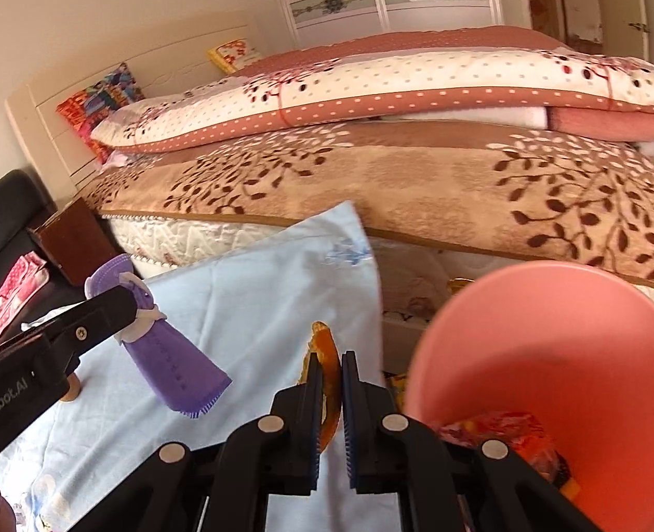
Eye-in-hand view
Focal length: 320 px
The z-distance from the camera to point (344, 380) is 4.1 inches.
Comparing point (374, 282) and point (185, 195), the smaller distance from the camera belongs to point (374, 282).
Point (388, 442) appears at a camera distance of 2.8 inches.
Point (424, 185) is at a depth of 14.6 inches.
The distance of point (185, 195) from point (424, 185) is about 17.5 inches.
Of point (534, 187) and point (590, 231), the shallower in depth is point (590, 231).
The distance separating point (374, 282) and point (388, 442) is roughly 8.9 inches.
